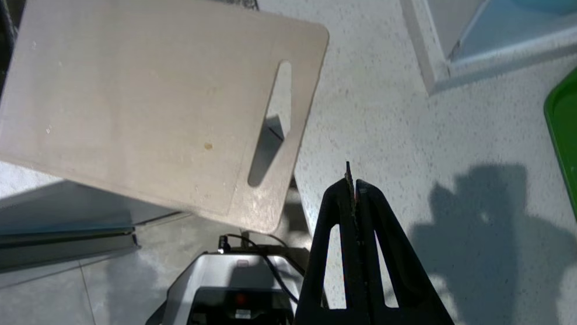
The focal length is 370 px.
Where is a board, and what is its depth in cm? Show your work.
Location: (148, 105)
Endpoints: (13, 54), (303, 132)
Size in pixels = sqrt((303 - 13)**2 + (132 - 54)**2) = 300 px
True size ~ 37.7 cm
Depth = focal length * true size / size in pixels = 370 * 37.7 / 300 = 46.5 cm
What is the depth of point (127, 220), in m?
1.127
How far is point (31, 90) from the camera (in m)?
0.456
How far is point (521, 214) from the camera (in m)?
0.414
